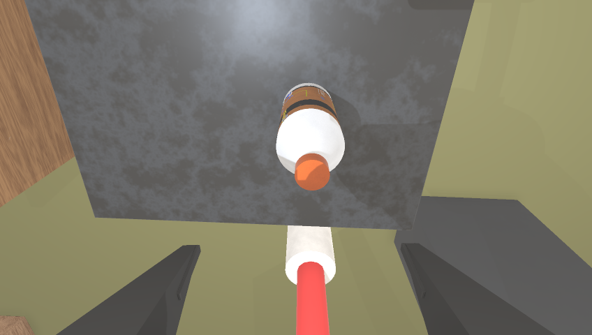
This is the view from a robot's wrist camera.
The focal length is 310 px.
Question: What depth would a depth sensor at the camera report for the bottle located at (309, 135)? Use a full sentence.
Answer: The depth of the bottle located at (309, 135) is 0.29 metres.

Question: For the log: distance between the spot at pixel (550, 36) and the bottle located at (309, 135)? Use a full sentence.
Answer: Taking depth into account, the spot at pixel (550, 36) and the bottle located at (309, 135) are 1.43 metres apart.

Question: The spot at pixel (23, 297) is how far from the camera? Use a full sentence.
Answer: The z-distance from the camera to the spot at pixel (23, 297) is 1.96 metres.

Question: How far away does the spot at pixel (550, 36) sit from the point where this was shot? Use a full sentence.
Answer: In camera coordinates, the spot at pixel (550, 36) has a depth of 1.21 metres.

Question: whether the spot at pixel (66, 211) is farther from the viewer than the spot at pixel (368, 42)
Reply YES or NO.
Answer: YES

Question: Would you say the spot at pixel (48, 321) lies more than 0.9 metres from where the camera is? Reply YES or NO.
Answer: YES

